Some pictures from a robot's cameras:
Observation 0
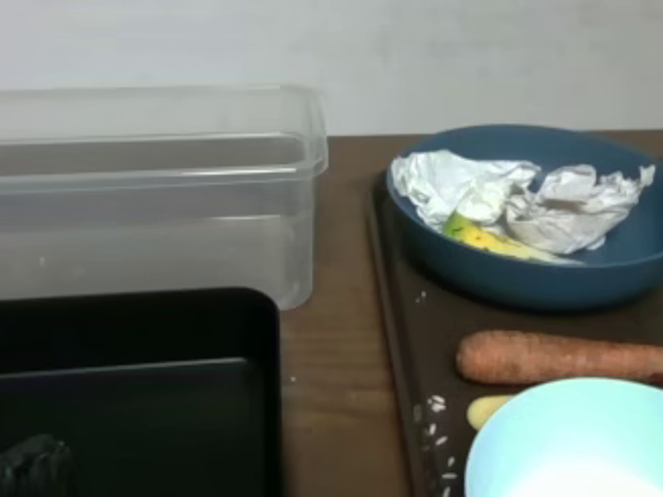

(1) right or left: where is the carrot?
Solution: right
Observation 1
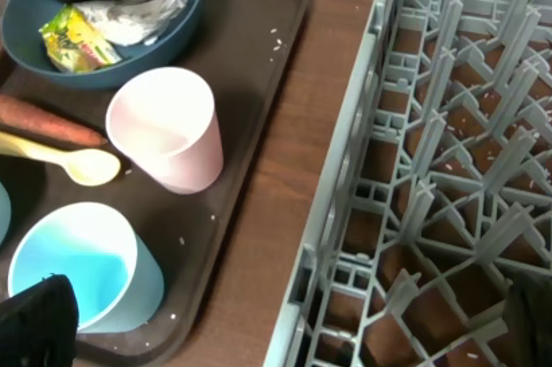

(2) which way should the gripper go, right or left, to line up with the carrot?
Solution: left
